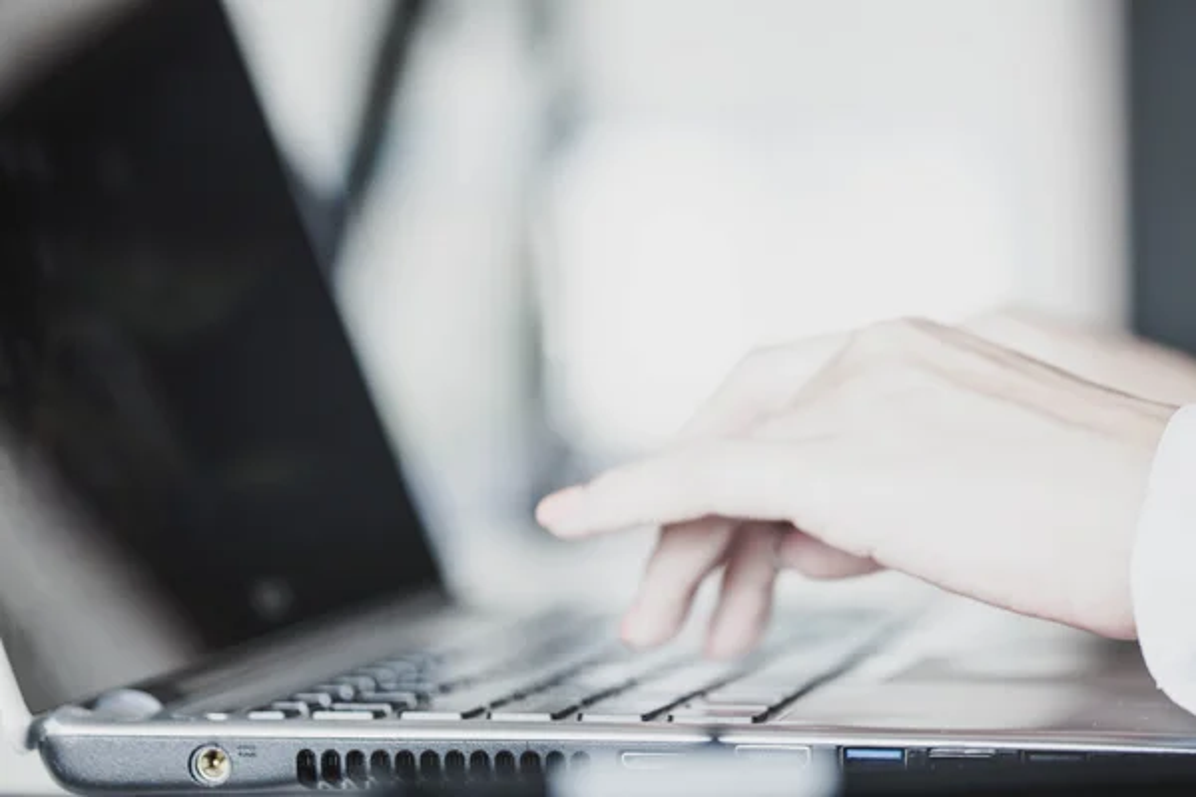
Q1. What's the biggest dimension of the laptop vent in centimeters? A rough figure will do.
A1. 6 cm

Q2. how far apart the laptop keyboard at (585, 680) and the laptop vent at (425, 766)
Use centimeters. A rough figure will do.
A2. 10 cm

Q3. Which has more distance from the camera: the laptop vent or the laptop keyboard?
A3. the laptop keyboard

